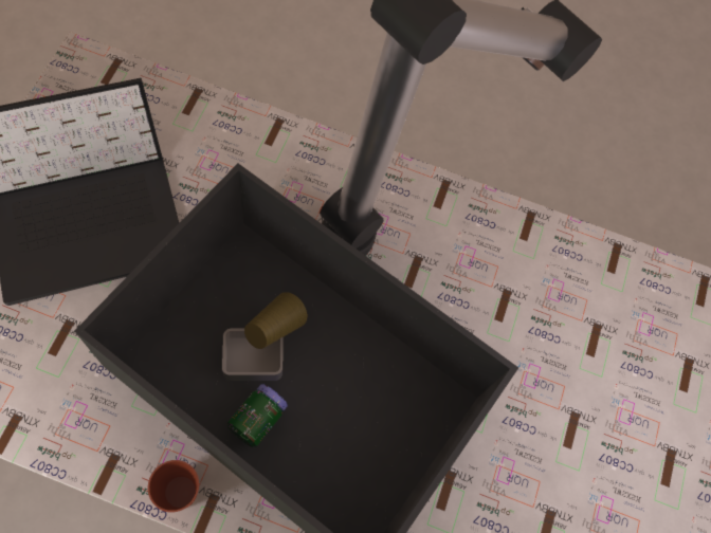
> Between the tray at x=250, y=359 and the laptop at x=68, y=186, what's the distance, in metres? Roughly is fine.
0.5
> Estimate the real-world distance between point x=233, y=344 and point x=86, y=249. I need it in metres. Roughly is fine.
0.3
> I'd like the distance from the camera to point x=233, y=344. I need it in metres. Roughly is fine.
1.4
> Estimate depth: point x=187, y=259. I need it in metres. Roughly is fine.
1.4
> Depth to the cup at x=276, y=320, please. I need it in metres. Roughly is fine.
1.3
